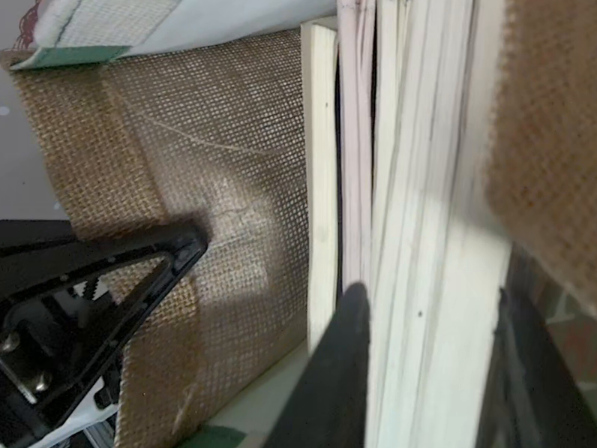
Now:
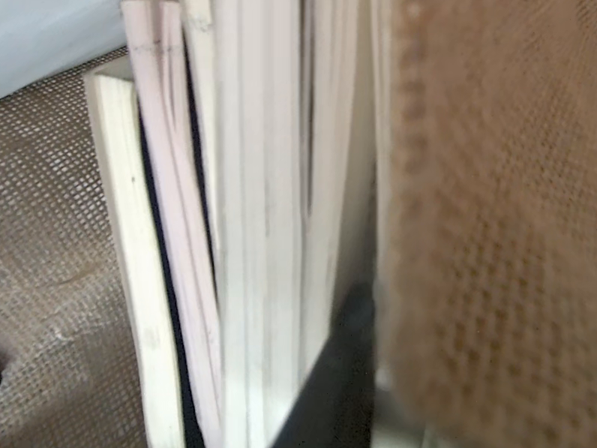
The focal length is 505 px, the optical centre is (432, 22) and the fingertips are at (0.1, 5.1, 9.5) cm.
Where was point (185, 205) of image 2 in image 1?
[360, 129]
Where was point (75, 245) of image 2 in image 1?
[260, 153]
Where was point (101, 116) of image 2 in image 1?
[311, 54]
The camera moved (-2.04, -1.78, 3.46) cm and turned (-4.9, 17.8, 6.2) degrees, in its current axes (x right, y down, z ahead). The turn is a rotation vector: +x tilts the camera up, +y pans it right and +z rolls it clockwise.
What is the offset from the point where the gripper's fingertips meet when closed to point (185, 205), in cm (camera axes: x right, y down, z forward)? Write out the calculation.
Match in image 1: (360, 129)
Lens distortion: small
Without the rotation = (360, 129) rotated by (4.9, -17.8, -6.2) degrees = (201, 109)
Parallax in y = 109 - 205 = -96 px
Pixels from centre = 109 - 22 = 87 px
Depth = (focal length × move down - pixels from centre × move ahead) / parallax = (505 × (-1.78) - 87 × 3.46) / (-96) = (-898.9 - 301.02) / (-96) = -1199.92 / (-96) = 12.5 cm
Right of the camera ≈ -6.1 cm
Down from the camera ≈ 4.2 cm
Offset = (right, down, depth) - fingertips = (-6.1, 4.2, 12.5) - (0.1, 5.1, 9.5) = (-6.2, -0.9, 3.0) cm
Between the fingers? no
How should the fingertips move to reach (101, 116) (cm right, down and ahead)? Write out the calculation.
Match in image 1: (311, 54)
Lens distortion: small
Without the rotation = (311, 54) rotated by (4.9, -17.8, -6.2) degrees = (129, 36)
Parallax in y = 36 - 116 = -80 px
Pixels from centre = 36 - 22 = 14 px
Depth = (focal length × move down - pixels from centre × move ahead) / parallax = (505 × (-1.78) - 14 × 3.46) / (-80) = (-898.9 - 48.44) / (-80) = -947.34 / (-80) = 11.8 cm
Right of the camera = (x - centre x) × depth / focal length = (101 - 432) × 11.8 / 505 = -7.7 cm
Down from the camera = (y - centre y) × depth / focal length = (116 - 22) × 11.8 / 505 = 2.2 cm
Offset = (right, down, depth) - fingertips = (-7.7, 2.2, 11.8) - (0.1, 5.1, 9.5) = (-7.8, -2.9, 2.3) cm
Between the fingers? no
